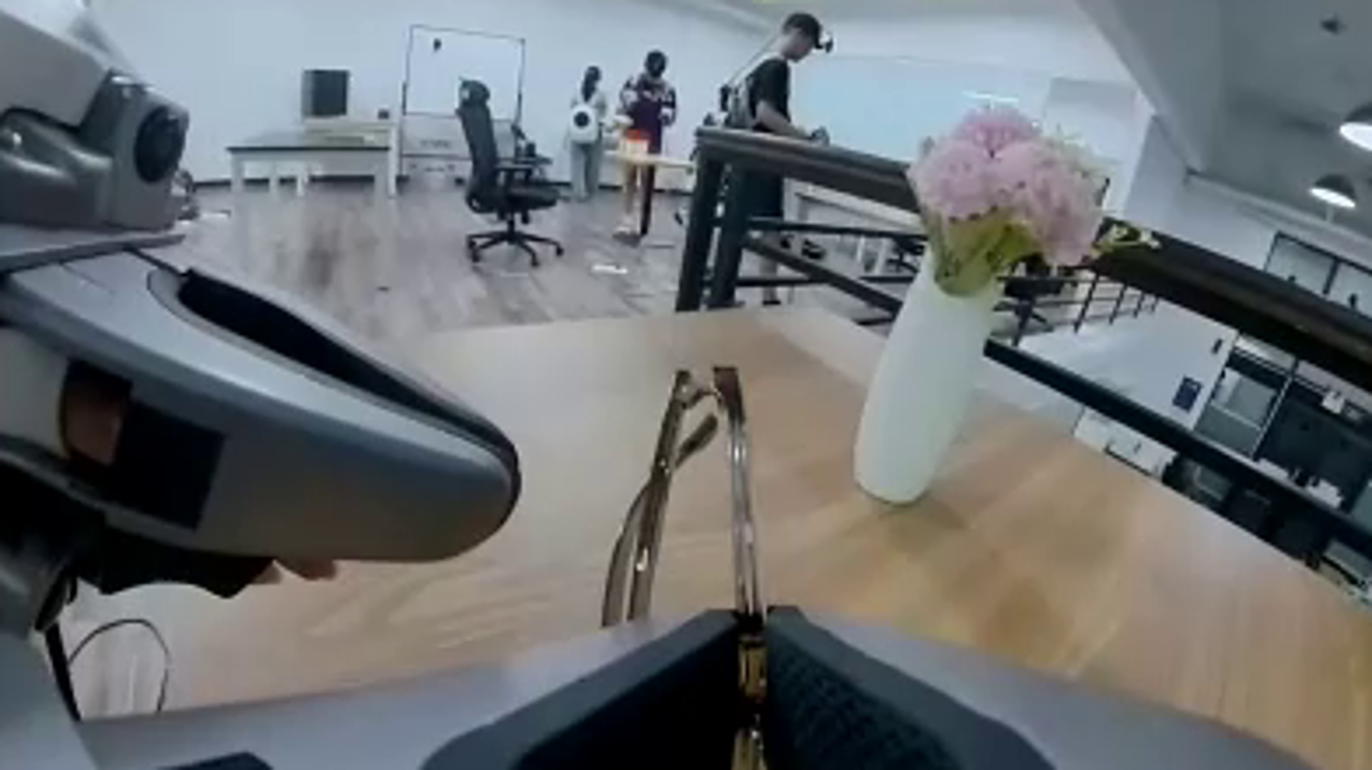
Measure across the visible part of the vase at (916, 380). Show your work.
Real size ≈ 6.9 cm
Edges: (880, 367), (969, 399)
Size in the image = sqrt((969 - 880)^2 + (399 - 367)^2) = 95 px
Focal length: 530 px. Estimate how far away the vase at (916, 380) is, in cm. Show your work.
Depth = focal length * real size / size in the image = 530 * 6.9 / 95 = 38.5 cm
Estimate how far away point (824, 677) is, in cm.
8.4
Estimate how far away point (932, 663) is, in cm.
8.2
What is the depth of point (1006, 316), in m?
3.264
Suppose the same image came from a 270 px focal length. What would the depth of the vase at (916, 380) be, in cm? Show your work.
Depth = focal length * real size / size in the image = 270 * 6.9 / 95 = 19.6 cm
